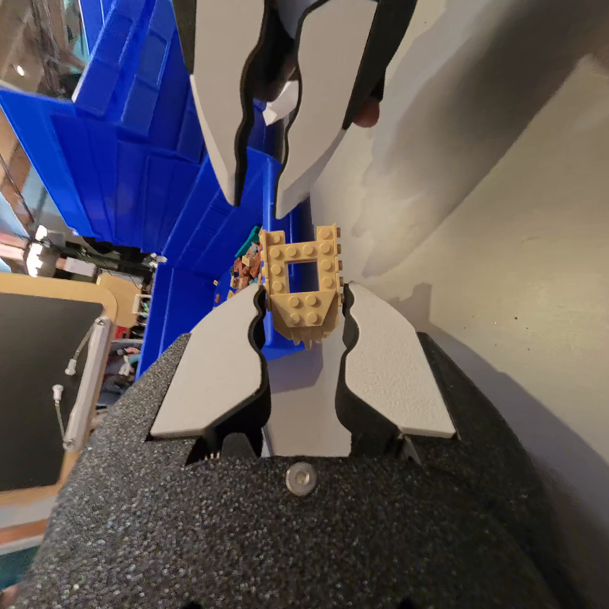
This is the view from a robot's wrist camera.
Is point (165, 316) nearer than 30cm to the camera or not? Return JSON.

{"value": false}

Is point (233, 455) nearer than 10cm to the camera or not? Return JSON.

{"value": true}

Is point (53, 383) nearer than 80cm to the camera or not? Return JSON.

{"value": true}

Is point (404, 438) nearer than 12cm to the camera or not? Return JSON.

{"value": true}

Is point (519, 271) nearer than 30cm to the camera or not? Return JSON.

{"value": true}

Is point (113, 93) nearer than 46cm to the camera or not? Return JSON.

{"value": true}

